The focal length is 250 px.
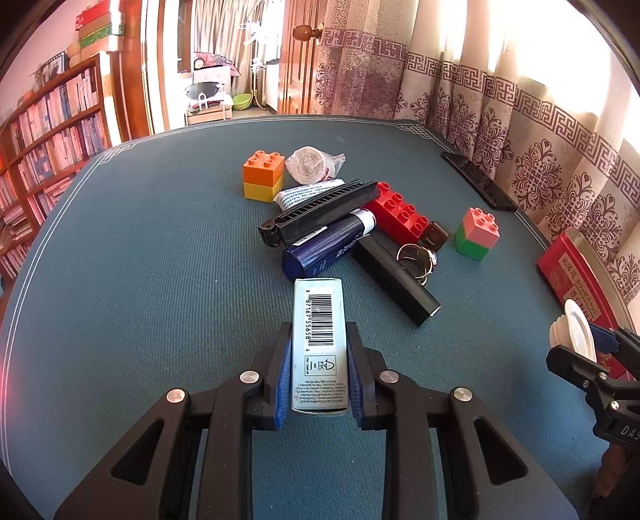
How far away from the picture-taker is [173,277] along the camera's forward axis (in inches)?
6.66

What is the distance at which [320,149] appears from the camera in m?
0.33

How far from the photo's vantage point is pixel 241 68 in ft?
10.40

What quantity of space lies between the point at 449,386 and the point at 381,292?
87 millimetres

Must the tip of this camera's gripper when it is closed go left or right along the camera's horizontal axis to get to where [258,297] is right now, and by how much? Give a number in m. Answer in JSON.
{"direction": "left", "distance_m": 0.040}

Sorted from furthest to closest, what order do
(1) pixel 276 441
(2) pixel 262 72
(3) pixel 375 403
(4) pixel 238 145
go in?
(2) pixel 262 72, (4) pixel 238 145, (1) pixel 276 441, (3) pixel 375 403

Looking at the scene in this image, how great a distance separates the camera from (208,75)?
116.61 inches

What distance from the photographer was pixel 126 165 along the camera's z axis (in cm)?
28.0

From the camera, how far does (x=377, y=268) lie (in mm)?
179

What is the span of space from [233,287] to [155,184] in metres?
0.20

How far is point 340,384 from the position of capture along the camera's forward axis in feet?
0.30

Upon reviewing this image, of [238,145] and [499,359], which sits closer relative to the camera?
[499,359]

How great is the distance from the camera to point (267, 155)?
22.5 cm

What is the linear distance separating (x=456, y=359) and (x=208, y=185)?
29.2cm

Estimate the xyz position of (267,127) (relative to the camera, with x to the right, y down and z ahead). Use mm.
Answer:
(-86, -249, 379)

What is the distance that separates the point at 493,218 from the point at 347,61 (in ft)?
1.48

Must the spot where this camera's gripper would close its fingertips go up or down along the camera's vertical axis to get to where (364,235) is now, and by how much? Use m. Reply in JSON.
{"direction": "up", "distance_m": 0.060}

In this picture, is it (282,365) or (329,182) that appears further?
(329,182)

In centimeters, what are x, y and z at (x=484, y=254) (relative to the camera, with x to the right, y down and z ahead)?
(17.2, -1.4, 20.9)

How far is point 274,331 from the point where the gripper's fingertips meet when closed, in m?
0.04

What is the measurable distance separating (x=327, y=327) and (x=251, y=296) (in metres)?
0.08

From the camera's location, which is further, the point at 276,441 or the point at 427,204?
the point at 427,204

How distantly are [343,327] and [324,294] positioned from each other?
19 millimetres

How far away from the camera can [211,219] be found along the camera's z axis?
214 mm

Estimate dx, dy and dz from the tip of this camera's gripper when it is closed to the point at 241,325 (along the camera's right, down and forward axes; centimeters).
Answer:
(-4.8, 0.3, 2.2)

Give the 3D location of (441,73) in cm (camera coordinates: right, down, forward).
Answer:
(28.2, -43.8, 36.9)

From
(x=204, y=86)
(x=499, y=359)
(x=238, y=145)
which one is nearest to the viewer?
(x=499, y=359)
